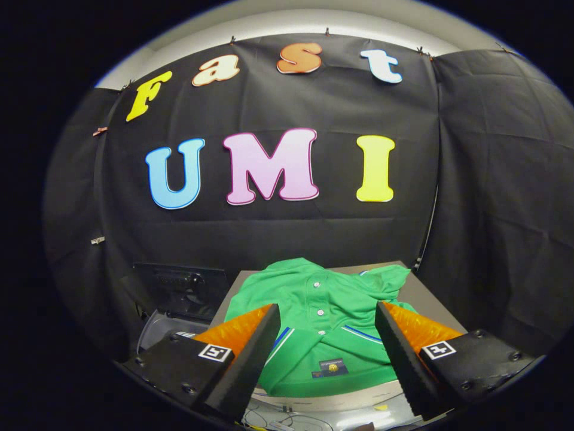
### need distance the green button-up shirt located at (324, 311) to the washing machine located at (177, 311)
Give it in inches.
21 inches

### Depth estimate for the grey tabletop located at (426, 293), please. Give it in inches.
10 inches

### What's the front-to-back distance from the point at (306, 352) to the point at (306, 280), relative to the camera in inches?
5 inches

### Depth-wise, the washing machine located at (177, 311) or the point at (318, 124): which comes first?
the washing machine located at (177, 311)

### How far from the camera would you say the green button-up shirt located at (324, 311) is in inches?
9 inches

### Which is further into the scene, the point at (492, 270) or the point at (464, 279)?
the point at (464, 279)

